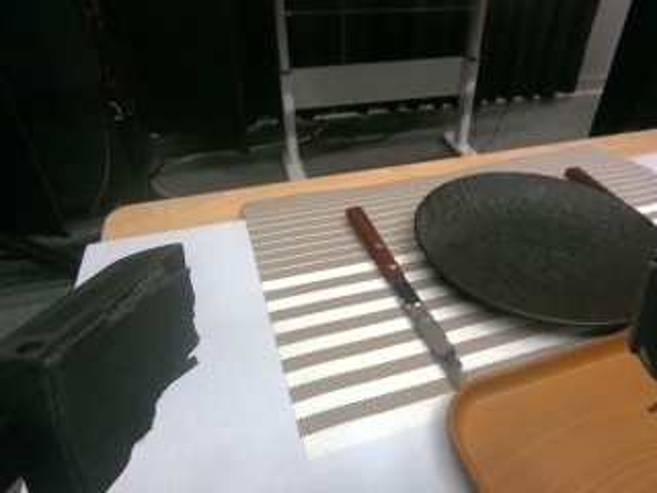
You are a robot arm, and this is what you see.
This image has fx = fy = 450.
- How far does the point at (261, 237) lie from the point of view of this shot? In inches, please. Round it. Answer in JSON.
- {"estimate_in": 16}
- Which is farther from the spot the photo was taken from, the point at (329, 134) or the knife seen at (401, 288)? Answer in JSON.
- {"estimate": "point at (329, 134)"}
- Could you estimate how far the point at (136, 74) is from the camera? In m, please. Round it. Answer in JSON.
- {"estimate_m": 1.75}
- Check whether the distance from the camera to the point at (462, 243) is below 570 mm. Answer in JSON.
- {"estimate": true}
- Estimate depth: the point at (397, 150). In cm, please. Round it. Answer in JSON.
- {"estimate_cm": 206}
